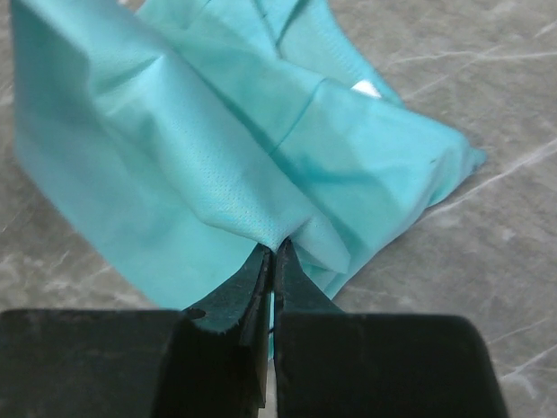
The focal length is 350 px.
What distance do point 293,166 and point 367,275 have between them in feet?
0.297

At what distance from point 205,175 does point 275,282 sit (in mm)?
57

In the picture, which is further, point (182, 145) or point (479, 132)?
point (479, 132)

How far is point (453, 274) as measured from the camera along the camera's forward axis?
0.762 ft

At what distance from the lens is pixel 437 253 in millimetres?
233

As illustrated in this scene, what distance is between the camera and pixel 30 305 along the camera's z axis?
0.287 m

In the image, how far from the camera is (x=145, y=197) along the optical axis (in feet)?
0.805

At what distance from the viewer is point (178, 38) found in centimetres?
24.6

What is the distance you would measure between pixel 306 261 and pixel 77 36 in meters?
0.137

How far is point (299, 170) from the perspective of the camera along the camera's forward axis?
239 millimetres

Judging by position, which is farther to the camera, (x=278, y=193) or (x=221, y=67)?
(x=221, y=67)

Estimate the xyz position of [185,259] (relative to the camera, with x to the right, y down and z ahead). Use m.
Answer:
(-0.065, 0.035, 0.248)

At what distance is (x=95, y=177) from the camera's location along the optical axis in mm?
250

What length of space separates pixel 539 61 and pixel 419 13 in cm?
8.2

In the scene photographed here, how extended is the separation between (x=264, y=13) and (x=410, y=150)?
0.136 meters

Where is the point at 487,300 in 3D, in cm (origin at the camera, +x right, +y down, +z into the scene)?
(13.9, 6.1, 23.0)

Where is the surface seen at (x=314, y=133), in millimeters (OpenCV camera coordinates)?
(24, -51, 235)

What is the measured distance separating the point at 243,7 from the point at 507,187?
0.701 feet

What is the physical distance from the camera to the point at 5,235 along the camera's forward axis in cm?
28.8

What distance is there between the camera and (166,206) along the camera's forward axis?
0.242 m

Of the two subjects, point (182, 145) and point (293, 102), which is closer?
point (182, 145)
